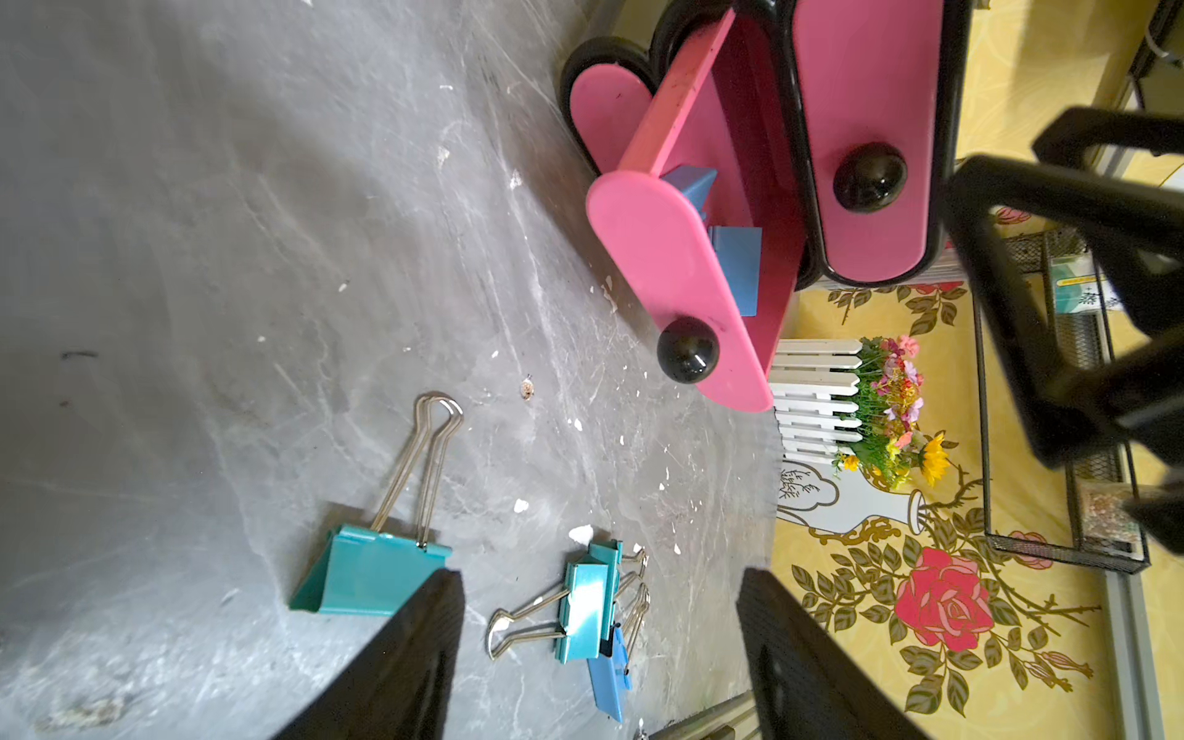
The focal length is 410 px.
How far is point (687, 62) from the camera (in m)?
0.178
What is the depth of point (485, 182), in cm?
20.2
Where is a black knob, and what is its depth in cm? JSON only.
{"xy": [873, 171], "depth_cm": 19.5}
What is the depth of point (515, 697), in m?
0.223
